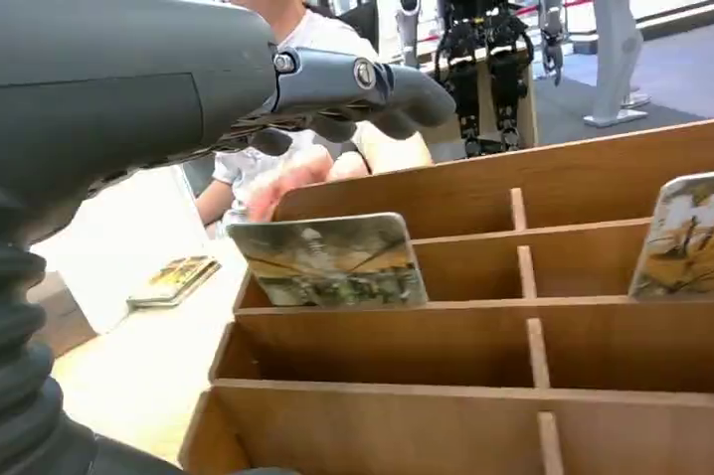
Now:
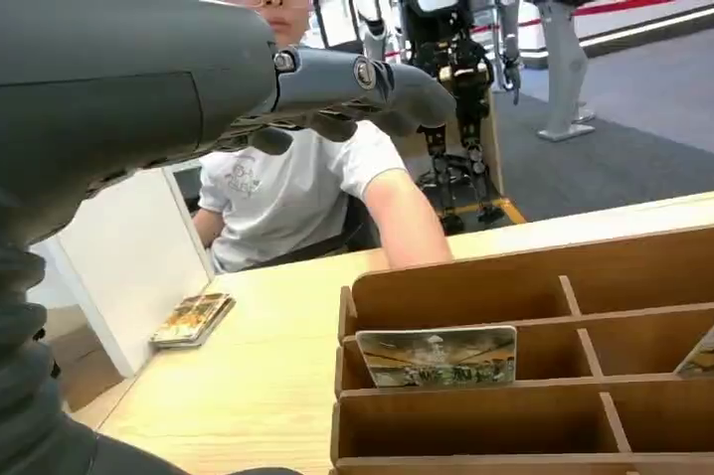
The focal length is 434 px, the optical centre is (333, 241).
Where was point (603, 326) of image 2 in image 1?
[556, 246]
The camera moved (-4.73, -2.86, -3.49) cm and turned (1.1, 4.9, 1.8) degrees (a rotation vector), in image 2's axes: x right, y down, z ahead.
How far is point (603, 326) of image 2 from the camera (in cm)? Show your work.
Same point in image 1: (556, 246)
Lens distortion: small
Corrected for the turn = (556, 246) rotated by (-1.1, -4.9, -1.8) degrees = (511, 248)
Disparity in x = 511 - 603 = -92 px
Pixels from centre = 511 - 333 = 178 px
Depth = (focal length * move right - pixels from centre * move ahead) / disparity = (434 * (-4.73) - 178 * (-3.49)) / (-92) = (-2052.82 - (-621.22)) / (-92) = -1431.6 / (-92) = 15.6 cm
